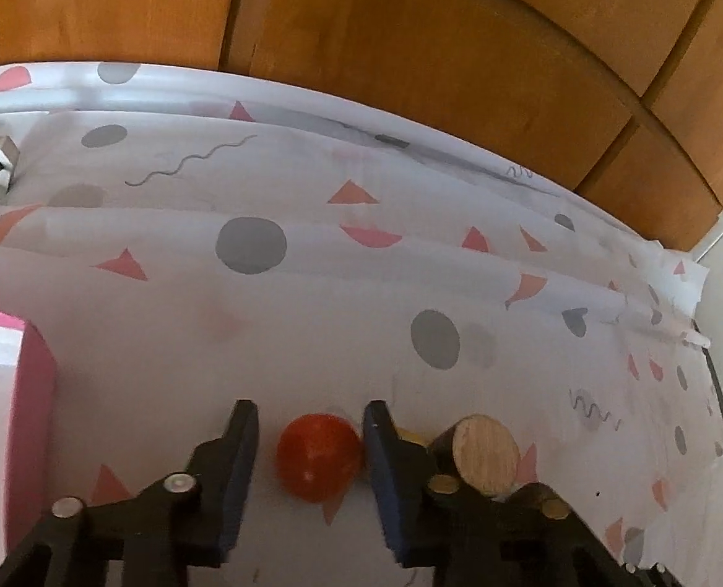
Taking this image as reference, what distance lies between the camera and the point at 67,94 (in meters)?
0.177

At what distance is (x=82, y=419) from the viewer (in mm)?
97

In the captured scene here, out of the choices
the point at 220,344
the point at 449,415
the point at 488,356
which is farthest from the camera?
the point at 488,356

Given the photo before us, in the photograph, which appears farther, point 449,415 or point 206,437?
point 449,415

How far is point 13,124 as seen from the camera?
0.158m

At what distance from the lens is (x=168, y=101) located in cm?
21.1

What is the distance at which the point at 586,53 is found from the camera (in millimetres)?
248

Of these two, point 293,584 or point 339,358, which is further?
point 339,358

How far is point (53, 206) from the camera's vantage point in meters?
0.139

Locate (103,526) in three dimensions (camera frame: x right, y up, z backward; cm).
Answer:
(-5.0, -4.7, -5.2)

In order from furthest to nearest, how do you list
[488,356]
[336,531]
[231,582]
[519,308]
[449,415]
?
1. [519,308]
2. [488,356]
3. [449,415]
4. [336,531]
5. [231,582]

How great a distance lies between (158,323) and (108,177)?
100mm

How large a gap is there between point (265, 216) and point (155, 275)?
0.054 m

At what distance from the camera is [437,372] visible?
0.176 meters

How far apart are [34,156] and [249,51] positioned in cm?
16.8

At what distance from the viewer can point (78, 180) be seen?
155 millimetres

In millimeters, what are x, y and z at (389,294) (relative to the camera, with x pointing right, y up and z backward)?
(14, -1, -187)

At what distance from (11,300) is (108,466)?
0.080 m

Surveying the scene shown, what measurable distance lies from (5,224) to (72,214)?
1.52 inches

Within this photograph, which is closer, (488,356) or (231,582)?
(231,582)

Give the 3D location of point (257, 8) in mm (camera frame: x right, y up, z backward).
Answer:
(-65, 205, -206)

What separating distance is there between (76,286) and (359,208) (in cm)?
15.9

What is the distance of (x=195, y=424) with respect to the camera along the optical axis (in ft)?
0.378
